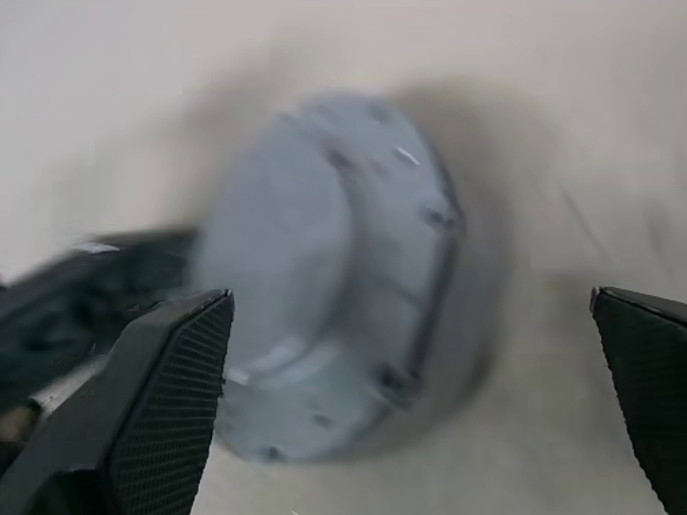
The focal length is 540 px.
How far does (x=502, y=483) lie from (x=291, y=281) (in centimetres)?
6.1

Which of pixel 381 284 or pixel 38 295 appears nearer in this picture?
pixel 381 284

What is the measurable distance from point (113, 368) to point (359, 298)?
5.0 centimetres

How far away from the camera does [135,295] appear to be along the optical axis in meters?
0.154

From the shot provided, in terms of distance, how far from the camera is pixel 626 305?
0.087 metres

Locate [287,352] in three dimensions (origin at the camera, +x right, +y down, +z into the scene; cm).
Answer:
(-1.1, 1.9, 10.9)

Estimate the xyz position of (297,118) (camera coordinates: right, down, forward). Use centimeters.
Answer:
(-1.1, -3.4, 13.2)

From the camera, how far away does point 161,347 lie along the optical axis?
73 millimetres

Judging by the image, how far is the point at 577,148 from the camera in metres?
0.124

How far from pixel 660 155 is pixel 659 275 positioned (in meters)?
0.026

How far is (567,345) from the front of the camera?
112 mm

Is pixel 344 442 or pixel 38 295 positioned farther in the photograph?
pixel 38 295

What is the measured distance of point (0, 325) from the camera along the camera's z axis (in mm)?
145

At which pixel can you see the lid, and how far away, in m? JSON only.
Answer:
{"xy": [328, 246], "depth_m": 0.111}

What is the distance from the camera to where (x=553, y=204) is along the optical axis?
0.406ft

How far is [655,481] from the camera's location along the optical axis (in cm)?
8.1
